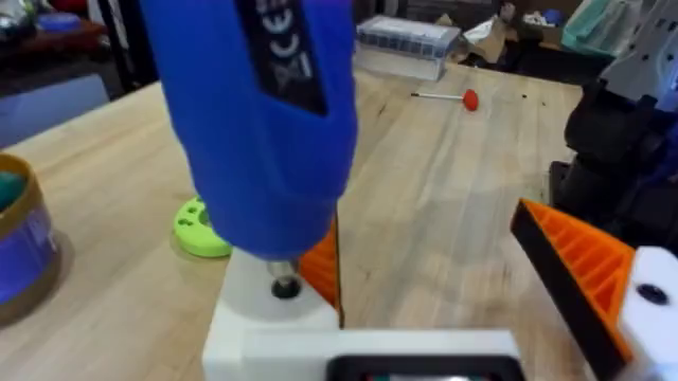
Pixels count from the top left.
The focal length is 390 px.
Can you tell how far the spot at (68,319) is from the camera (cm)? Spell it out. thirty-three centimetres
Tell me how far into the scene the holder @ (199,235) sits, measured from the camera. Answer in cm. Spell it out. thirty-eight centimetres
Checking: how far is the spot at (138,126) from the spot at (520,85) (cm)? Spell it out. seventy-five centimetres
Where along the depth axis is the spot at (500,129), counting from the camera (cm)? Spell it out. sixty-five centimetres
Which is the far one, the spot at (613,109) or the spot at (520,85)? the spot at (520,85)
